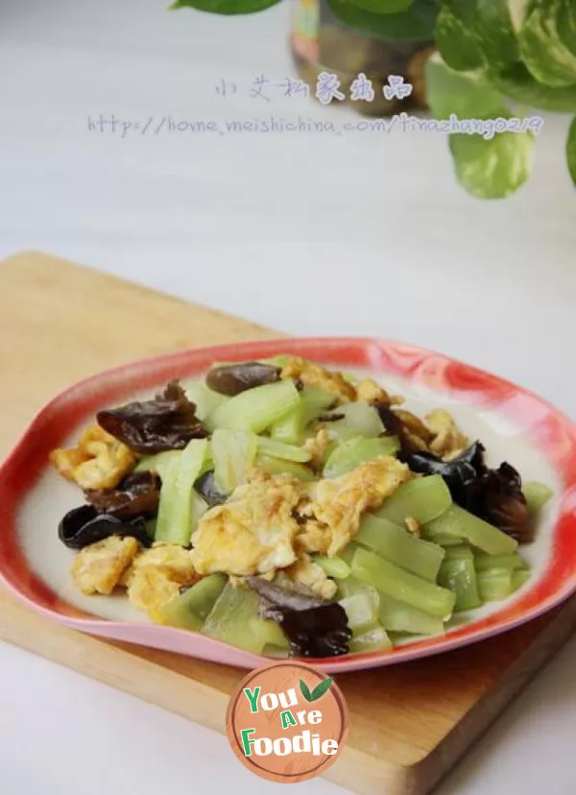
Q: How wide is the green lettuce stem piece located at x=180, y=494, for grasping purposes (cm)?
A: 1.4 cm
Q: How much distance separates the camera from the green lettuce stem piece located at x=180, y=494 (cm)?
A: 89.1 cm
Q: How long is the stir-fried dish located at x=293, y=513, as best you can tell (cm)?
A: 19.5 cm
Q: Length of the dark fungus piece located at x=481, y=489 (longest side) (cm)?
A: 5.7 cm
